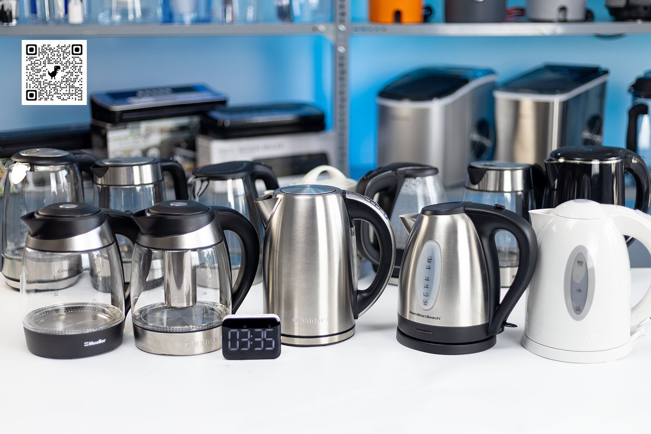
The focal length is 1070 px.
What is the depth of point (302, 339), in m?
1.682
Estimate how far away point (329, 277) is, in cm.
165.8
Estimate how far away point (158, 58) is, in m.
2.890
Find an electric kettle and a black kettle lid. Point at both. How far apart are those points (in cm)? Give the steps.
Electric kettle: pixel (319, 261), depth ≈ 164.8 cm
Black kettle lid: pixel (588, 153), depth ≈ 189.3 cm
Offset in the image plane ≈ 50.5 cm
Depth offset = 189.3 - 164.8 = 24.5 cm
Distance = √(offset in the image plane² + depth offset²) = √(50.5² + 24.5²) = 56.1 cm
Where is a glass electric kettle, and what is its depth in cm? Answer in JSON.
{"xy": [188, 276], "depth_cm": 166.8}
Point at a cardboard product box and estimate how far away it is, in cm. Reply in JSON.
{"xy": [273, 152], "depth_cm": 269.9}
